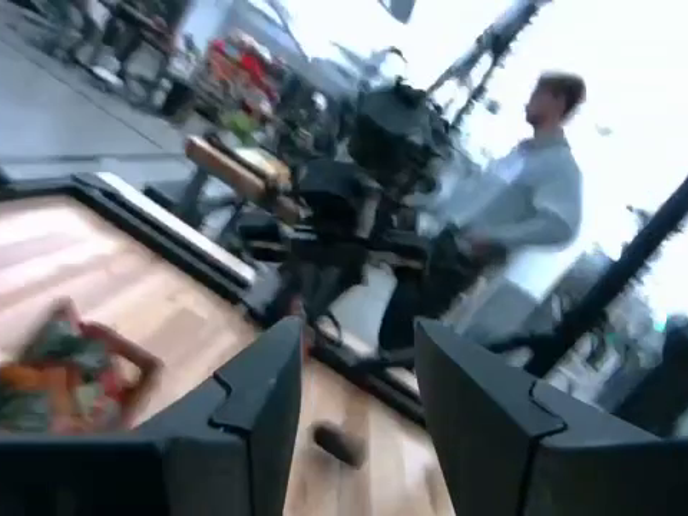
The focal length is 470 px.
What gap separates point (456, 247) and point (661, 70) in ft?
7.29

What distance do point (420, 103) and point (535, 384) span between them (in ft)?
1.36

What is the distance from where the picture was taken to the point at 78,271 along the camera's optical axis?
1.764ft

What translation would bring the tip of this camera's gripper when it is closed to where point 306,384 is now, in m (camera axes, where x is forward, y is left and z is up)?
(0.524, 0.059, -0.154)

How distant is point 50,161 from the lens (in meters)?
2.73

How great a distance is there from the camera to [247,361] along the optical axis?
0.258ft

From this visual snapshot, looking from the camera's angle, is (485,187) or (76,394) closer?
(76,394)

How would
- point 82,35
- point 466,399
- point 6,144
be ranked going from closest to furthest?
point 466,399, point 6,144, point 82,35

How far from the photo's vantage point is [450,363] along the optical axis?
8.6cm

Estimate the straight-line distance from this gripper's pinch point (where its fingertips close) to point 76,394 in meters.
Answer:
0.29

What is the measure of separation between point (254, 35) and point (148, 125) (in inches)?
48.97

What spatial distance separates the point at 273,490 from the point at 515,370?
4.5 centimetres

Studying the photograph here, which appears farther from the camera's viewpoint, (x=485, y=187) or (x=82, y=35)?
(x=82, y=35)

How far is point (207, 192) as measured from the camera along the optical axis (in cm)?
201.3

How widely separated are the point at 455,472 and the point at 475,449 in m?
0.01

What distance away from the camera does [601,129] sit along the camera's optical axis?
3.28 m

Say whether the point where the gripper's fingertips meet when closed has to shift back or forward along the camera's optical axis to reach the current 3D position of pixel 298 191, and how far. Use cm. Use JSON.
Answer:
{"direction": "forward", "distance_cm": 30.0}

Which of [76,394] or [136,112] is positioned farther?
[136,112]

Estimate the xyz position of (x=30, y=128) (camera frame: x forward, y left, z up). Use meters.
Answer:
(3.008, 2.099, 0.868)

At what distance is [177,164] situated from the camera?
384.3 centimetres

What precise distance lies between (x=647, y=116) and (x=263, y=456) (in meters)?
3.88

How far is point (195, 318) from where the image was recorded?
607mm

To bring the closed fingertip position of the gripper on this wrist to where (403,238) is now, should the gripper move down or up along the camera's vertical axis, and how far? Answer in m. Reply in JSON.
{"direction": "up", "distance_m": 0.037}

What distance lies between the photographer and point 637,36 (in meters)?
3.11

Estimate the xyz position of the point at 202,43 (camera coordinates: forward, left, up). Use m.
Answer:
(3.944, 1.218, 1.842)

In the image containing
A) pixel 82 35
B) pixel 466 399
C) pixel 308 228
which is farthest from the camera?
pixel 82 35

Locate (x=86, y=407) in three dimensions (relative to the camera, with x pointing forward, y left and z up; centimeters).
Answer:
(31.4, 18.0, -10.5)
